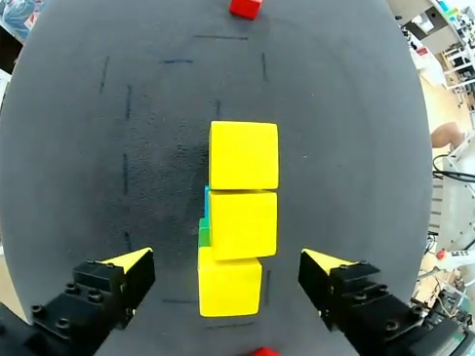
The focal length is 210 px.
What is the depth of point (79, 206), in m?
0.16
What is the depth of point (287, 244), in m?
0.18
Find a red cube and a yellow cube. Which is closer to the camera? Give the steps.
Red cube: at (239, 7), depth ~ 16.7 cm
Yellow cube: at (243, 147), depth ~ 9.0 cm
Depths: 9.0 < 16.7
Answer: yellow cube
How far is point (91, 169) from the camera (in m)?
0.16
